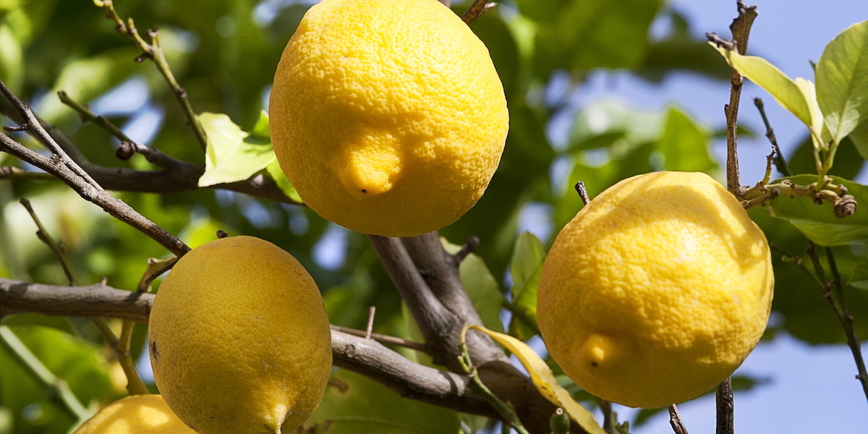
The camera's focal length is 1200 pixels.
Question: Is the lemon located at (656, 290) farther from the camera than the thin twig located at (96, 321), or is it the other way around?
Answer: thin twig

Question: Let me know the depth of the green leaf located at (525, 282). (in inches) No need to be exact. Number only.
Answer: 19

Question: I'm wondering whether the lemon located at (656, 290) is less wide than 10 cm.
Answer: yes

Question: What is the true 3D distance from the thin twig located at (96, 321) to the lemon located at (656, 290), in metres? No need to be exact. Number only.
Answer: 0.22

